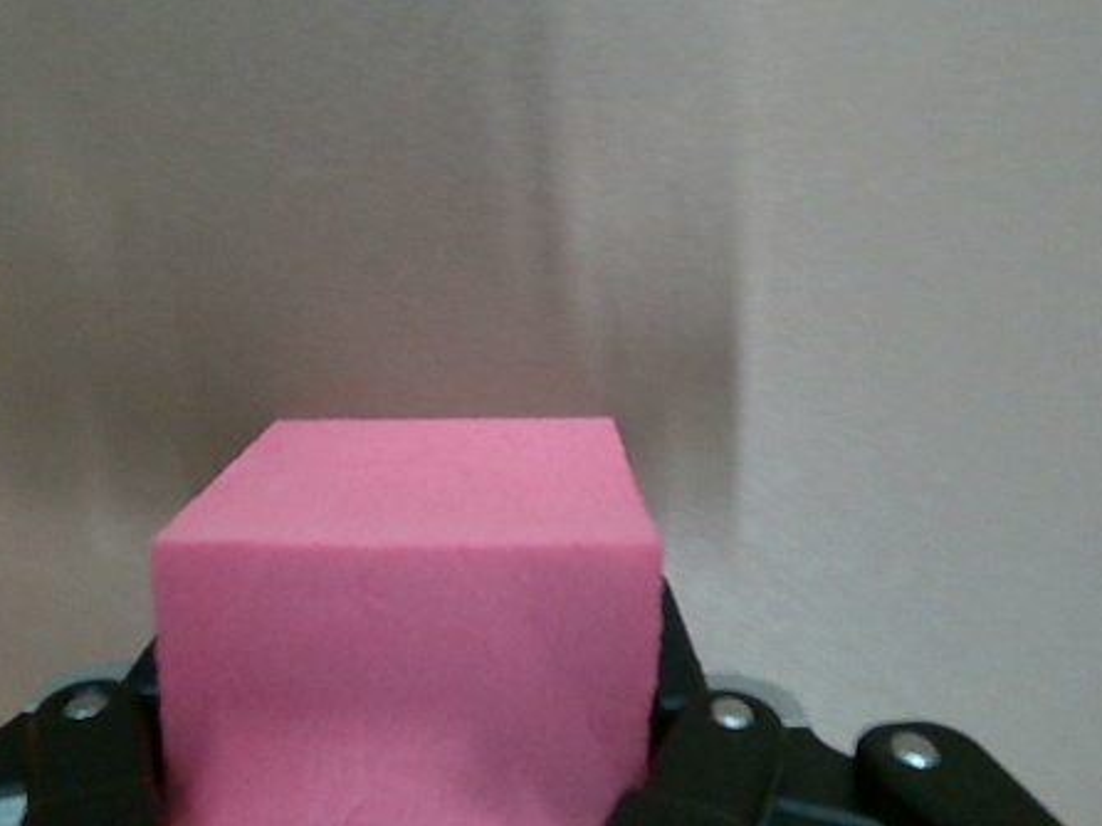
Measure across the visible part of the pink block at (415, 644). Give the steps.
Actual span: about 5.8 cm
Opposite edges: (159, 644), (658, 644)
Span in pixels = 658 - 159 = 499 px
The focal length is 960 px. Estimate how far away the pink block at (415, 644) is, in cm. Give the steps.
Distance = focal length * actual span / span in pixels = 960 * 5.8 / 499 = 11.2 cm
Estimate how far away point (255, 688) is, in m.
0.110
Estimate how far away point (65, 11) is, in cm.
16.0
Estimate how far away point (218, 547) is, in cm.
10.9
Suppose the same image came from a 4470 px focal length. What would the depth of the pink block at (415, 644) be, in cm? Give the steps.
Distance = focal length * actual span / span in pixels = 4470 * 5.8 / 499 = 52.0 cm
